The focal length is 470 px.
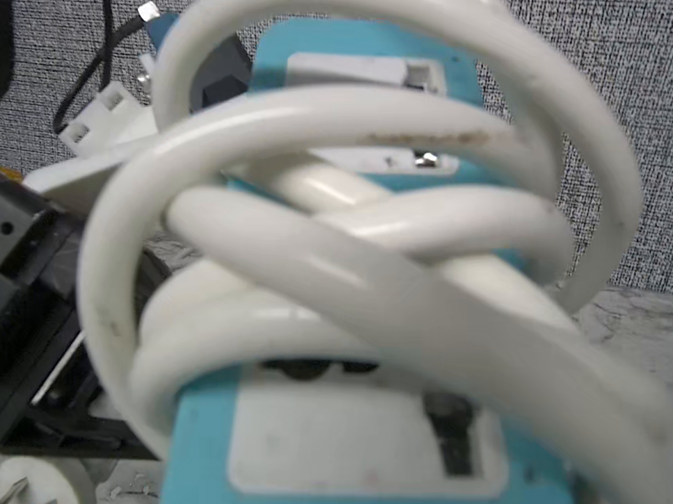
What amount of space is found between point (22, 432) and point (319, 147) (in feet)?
0.460

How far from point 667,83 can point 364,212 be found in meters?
0.482

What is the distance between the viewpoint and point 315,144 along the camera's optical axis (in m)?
0.065

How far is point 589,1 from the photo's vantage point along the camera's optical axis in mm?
416

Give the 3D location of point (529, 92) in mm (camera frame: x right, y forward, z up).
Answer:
(29, 68, 22)

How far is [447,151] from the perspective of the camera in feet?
0.225

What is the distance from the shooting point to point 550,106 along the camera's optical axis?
6.8 cm

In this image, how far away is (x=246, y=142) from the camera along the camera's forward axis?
64 millimetres

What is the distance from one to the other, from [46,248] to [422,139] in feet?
0.382

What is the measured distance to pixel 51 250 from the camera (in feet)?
0.442

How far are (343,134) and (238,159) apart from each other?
1.5 cm

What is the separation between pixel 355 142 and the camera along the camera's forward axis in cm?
6.5

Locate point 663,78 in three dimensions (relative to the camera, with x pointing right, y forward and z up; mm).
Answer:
(301, 415, 148)

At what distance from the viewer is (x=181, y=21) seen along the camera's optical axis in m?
0.078

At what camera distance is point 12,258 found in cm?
13.0

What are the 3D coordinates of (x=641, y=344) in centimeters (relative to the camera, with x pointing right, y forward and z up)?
(29.9, 43.8, -8.4)
